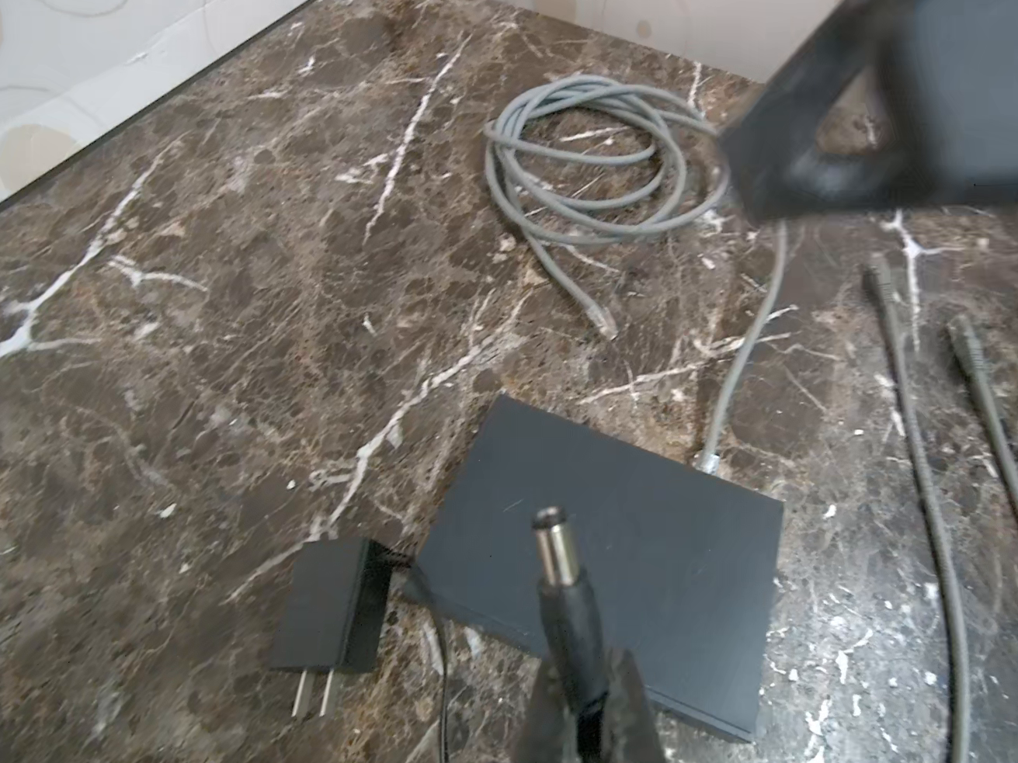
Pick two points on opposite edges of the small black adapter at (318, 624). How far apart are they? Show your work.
Physical size ≈ 4.0 cm
Opposite edges: (283, 615), (378, 640)
Size in the image = sqrt((378 - 283)^2 + (640 - 615)^2) = 98 px
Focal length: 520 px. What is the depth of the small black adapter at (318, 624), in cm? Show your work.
Depth = focal length * physical size / size in the image = 520 * 4.0 / 98 = 21.2 cm
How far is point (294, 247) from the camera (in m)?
0.355
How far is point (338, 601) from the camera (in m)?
0.221
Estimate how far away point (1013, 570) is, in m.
0.285
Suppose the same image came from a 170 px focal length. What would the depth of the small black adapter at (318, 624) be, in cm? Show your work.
Depth = focal length * physical size / size in the image = 170 * 4.0 / 98 = 6.9 cm
